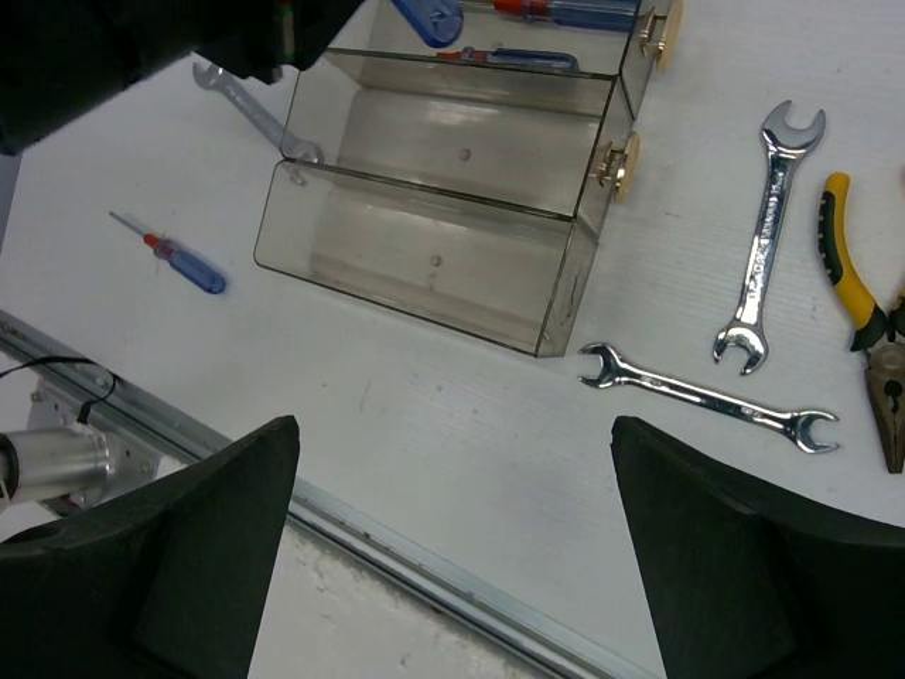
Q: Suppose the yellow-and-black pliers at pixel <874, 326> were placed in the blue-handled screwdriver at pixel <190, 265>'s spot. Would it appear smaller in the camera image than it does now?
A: yes
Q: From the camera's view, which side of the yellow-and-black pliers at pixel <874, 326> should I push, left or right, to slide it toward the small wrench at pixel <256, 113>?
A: right
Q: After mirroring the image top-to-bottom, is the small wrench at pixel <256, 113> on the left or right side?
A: left
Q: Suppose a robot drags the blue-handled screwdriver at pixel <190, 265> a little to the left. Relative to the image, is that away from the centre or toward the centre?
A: away from the centre
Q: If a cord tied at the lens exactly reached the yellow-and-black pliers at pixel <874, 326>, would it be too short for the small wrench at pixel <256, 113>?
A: yes
